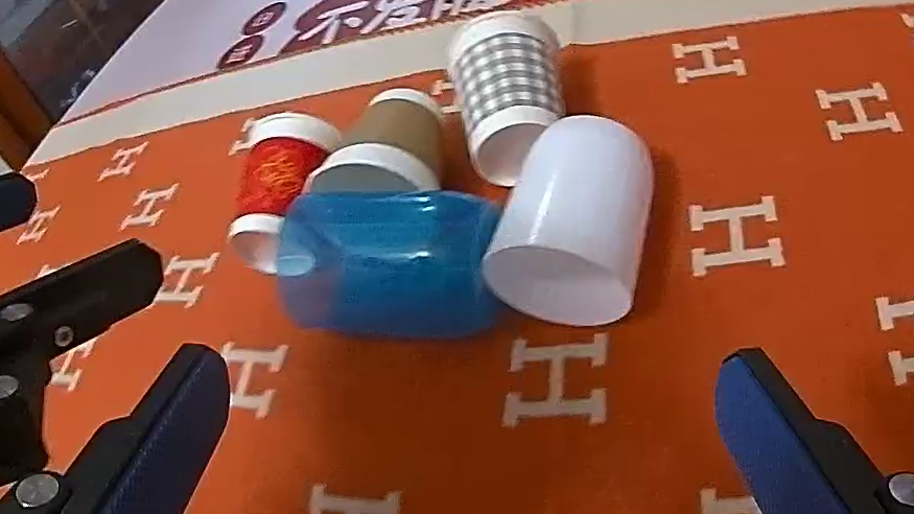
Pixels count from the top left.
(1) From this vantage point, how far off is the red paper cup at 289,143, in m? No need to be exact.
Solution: 0.38
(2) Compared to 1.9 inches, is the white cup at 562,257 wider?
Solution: Yes.
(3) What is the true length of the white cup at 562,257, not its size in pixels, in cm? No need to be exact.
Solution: 10
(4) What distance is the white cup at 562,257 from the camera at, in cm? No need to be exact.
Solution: 27
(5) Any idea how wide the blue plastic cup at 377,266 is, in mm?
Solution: 72
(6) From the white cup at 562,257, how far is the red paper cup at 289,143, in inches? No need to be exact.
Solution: 8
